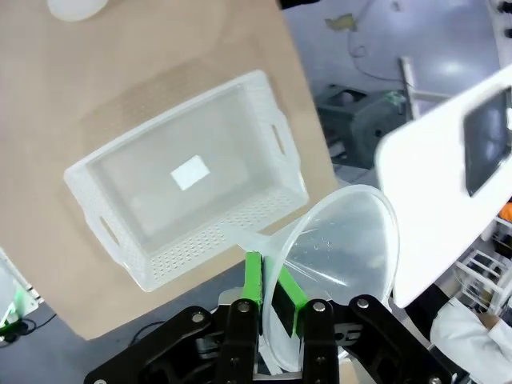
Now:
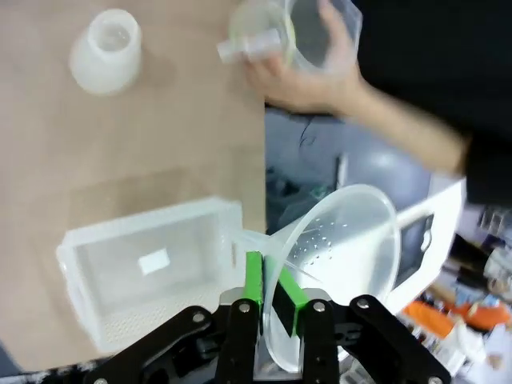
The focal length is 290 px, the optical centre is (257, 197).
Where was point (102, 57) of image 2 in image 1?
out of view
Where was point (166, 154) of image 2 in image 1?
[168, 50]
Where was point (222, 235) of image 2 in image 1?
[264, 126]
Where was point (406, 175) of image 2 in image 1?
[476, 70]
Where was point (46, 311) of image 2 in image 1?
[88, 259]
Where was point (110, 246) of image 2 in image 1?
[135, 165]
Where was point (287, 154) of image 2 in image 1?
[344, 66]
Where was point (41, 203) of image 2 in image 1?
[54, 141]
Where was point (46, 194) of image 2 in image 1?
[57, 130]
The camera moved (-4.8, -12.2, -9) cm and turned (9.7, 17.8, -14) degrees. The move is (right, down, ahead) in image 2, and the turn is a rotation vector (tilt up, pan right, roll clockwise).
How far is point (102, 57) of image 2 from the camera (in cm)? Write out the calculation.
Match in image 1: out of view, so can't triangulate
Estimated depth ≈ 34.1 cm
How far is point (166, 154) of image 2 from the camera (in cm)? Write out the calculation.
Match in image 1: (168, 50)
Lens distortion: too large to triangulate
Estimated depth ≈ 44.5 cm
